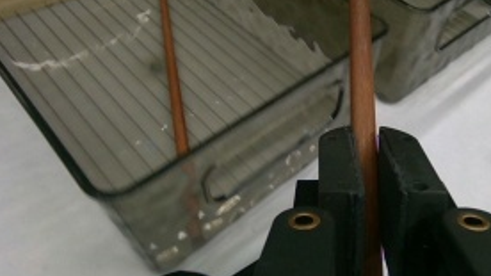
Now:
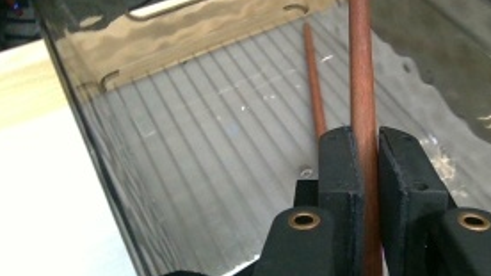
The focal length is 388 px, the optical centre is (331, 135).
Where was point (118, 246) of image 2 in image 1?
out of view
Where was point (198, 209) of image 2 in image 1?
[66, 99]
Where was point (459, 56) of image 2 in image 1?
out of view
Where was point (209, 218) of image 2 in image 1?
[75, 104]
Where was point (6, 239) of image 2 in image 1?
out of view
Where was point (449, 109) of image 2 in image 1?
[262, 11]
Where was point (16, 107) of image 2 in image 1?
out of view
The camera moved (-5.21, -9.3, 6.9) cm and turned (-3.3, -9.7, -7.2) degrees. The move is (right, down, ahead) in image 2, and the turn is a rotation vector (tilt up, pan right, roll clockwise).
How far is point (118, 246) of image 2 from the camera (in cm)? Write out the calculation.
Same point in image 1: out of view, so can't triangulate
Depth ≈ 18.4 cm
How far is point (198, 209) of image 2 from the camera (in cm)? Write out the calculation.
Same point in image 1: (66, 99)
Lens distortion: small
Without the rotation = (66, 99) rotated by (3.3, 9.7, 7.2) degrees = (158, 54)
Parallax in y = 54 − 209 = -155 px
Pixels from centre = 54 − 135 = -81 px
Depth = (focal length × move down − pixels from centre × move ahead) ÷ parallax = (388 × (-9.3) − (-81) × 6.9) ÷ (-155) = (-3608.4 − (-558.9)) ÷ (-155) = -3049.5 ÷ (-155) = 19.7 cm
